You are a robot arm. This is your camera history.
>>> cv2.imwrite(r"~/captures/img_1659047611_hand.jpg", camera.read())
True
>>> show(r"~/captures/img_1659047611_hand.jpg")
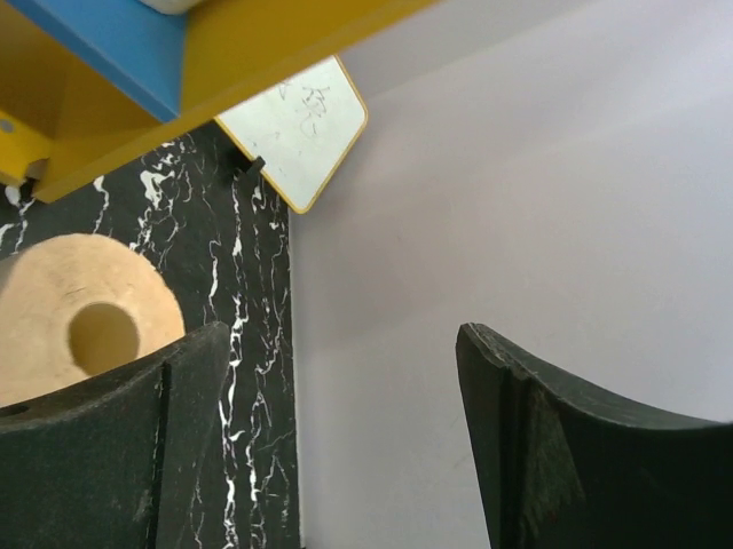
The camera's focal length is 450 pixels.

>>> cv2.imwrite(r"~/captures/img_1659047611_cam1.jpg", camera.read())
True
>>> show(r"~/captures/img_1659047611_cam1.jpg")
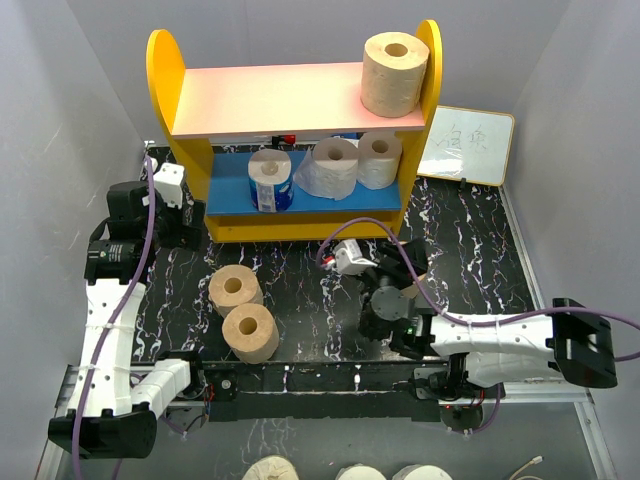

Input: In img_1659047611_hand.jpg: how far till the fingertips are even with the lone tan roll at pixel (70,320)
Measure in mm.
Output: 40 mm
